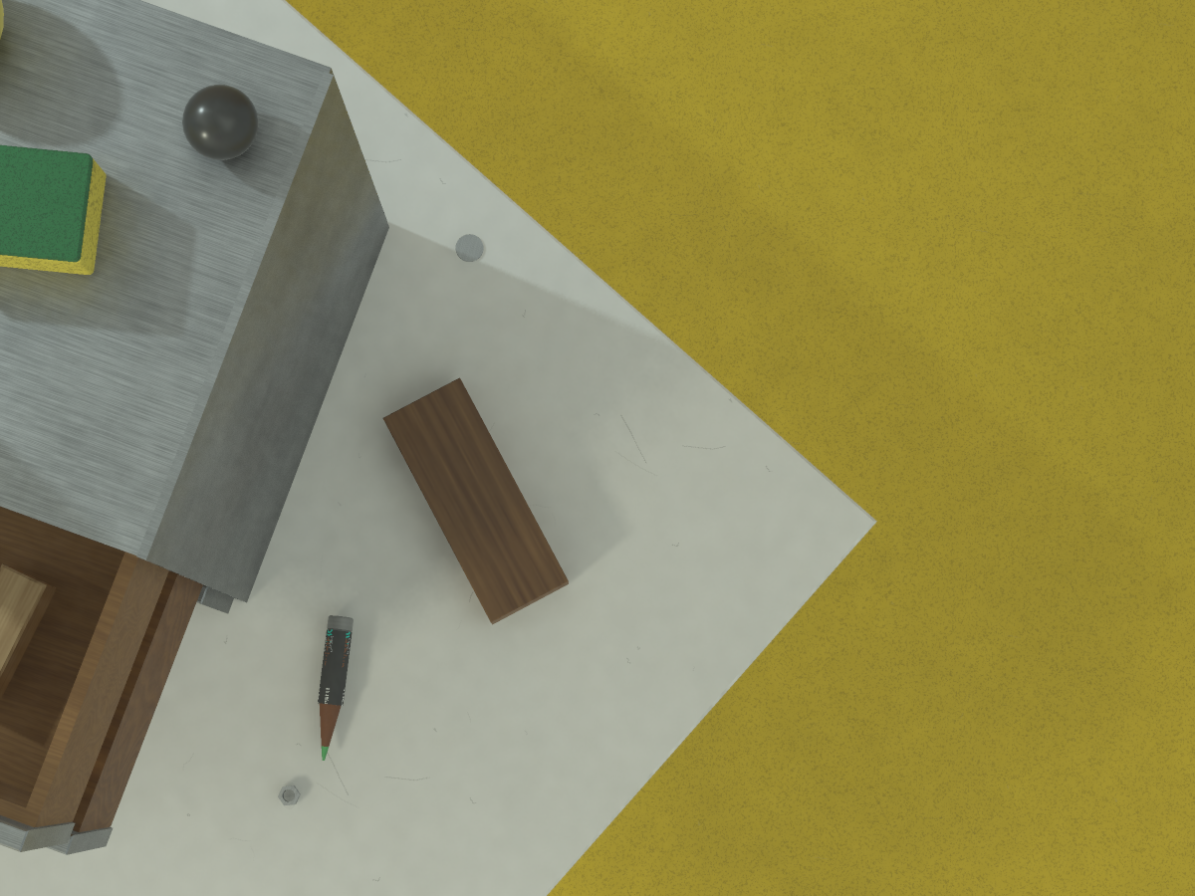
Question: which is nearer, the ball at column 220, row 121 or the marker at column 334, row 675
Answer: ball

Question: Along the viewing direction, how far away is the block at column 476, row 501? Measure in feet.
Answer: 5.1

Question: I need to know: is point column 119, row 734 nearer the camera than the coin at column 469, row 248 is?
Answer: yes

